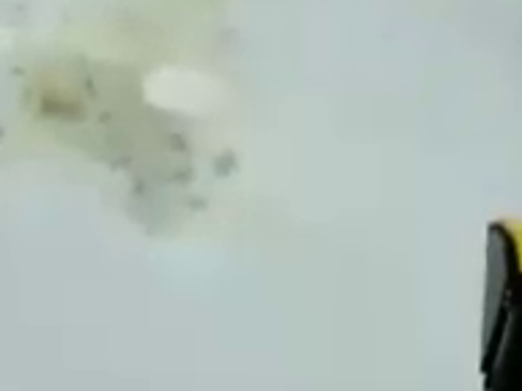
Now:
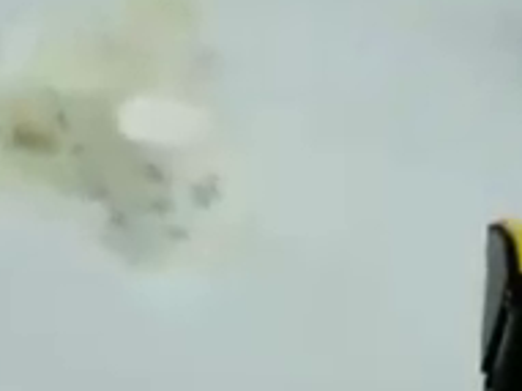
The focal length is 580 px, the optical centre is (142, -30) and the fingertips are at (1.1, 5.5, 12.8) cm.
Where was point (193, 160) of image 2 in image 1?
[215, 132]
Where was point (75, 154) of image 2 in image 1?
[102, 121]
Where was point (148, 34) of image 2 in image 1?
[174, 12]
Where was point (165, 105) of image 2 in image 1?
[189, 76]
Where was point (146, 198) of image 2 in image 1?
[168, 167]
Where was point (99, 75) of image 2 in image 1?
[126, 47]
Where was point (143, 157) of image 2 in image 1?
[168, 126]
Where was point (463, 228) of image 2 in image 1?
[472, 219]
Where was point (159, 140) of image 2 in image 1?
[184, 110]
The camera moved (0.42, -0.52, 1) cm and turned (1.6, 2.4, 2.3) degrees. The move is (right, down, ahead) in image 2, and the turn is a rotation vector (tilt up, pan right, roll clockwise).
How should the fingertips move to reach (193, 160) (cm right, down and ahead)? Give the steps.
Match in image 1: (215, 132)
Lens distortion: too large to triangulate
Depth by eye ≈ 27.6 cm
Right of the camera ≈ 2.5 cm
Down from the camera ≈ 9.4 cm
From the fingertips = (right, down, depth) − fingertips = (2.5, 9.4, 27.6) − (1.1, 5.5, 12.8) = (1.4, 3.9, 14.8) cm
Would closing now pinch that exact spot? no
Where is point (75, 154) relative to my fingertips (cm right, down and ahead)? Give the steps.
Match in image 1: (102, 121)
Lens distortion: too large to triangulate
Depth by eye ≈ 34.4 cm
Right of the camera ≈ -4.2 cm
Down from the camera ≈ 11.4 cm
From the fingertips = (right, down, depth) − fingertips = (-4.2, 11.4, 34.4) − (1.1, 5.5, 12.8) = (-5.3, 5.9, 21.6) cm
Would closing now pinch that exact spot? no
